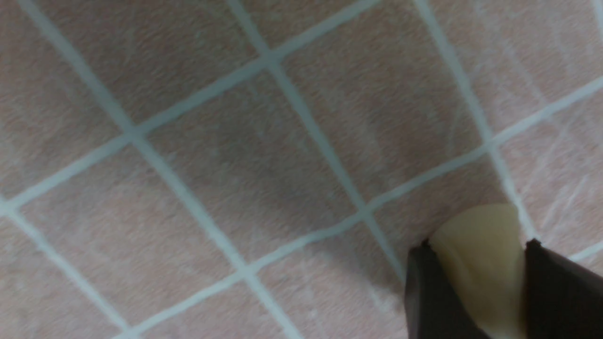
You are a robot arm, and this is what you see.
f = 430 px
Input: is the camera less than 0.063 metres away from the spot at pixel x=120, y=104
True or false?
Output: False
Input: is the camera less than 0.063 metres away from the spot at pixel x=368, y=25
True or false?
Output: False
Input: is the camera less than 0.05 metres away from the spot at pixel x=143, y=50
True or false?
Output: False
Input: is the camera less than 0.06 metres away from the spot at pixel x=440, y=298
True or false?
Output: False
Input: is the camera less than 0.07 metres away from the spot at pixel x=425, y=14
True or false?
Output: False
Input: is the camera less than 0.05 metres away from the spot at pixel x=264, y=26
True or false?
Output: False
